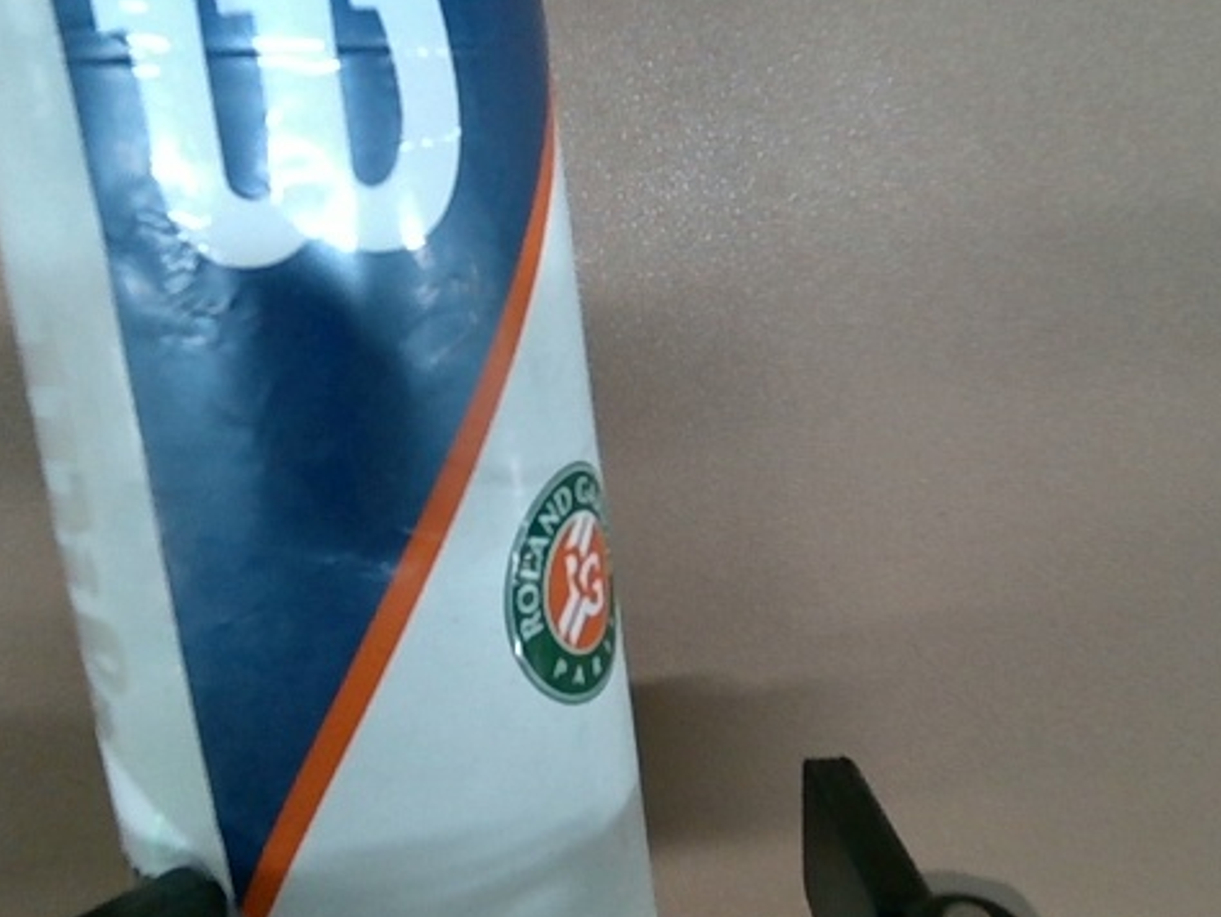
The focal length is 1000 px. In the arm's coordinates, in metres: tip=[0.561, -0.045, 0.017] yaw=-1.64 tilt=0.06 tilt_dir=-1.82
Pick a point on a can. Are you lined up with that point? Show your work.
Can: pixel (318, 446)
Going straight down, the gripper lands at: (511, 784)
Gap right in the image ≈ -0.020 m
Gap up in the image ≈ 0.064 m
Image right, in the arm's axes = (cos(yaw), sin(yaw)) = (cos(-1.64), sin(-1.64)) = (-0.069, -0.998)
Image up, in the arm's axes = (-sin(yaw), cos(yaw)) = (0.998, -0.069)
Move = gap right · image right + gap up · image up = -0.020 · (-0.069, -0.998) + 0.064 · (0.998, -0.069) = (0.065, 0.016) m
Goal = tip + move = (0.561, -0.045) + (0.065, 0.016) = (0.626, -0.029) m
Distance to move = √(0.065² + 0.016²) = 0.067 m
Lined up (within 0.02 m)? 0.067 ≥ 0.02, so no
